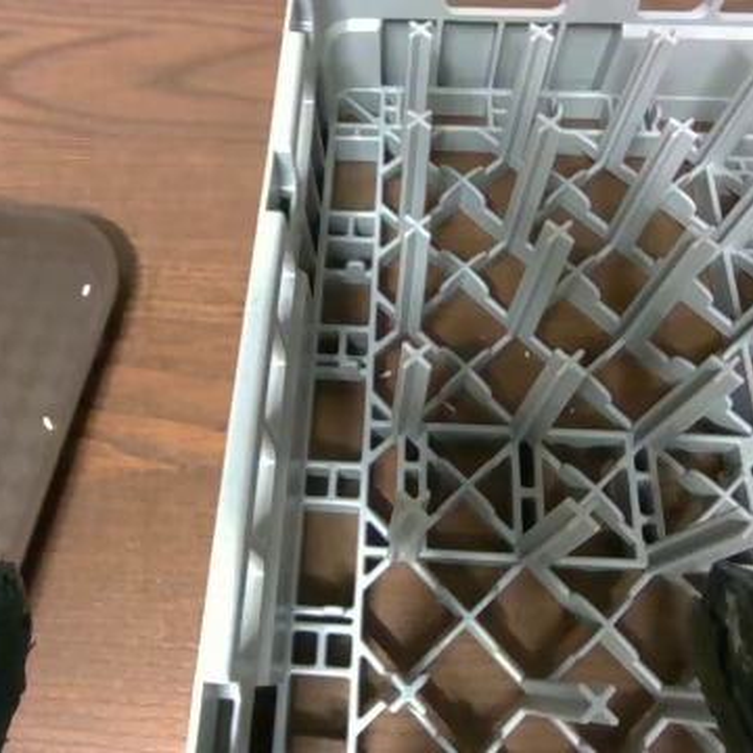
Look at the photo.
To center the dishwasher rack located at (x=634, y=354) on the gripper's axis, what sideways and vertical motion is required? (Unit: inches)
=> 5.2 right / 2.1 down
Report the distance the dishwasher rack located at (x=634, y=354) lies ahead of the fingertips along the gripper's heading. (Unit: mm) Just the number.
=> 225
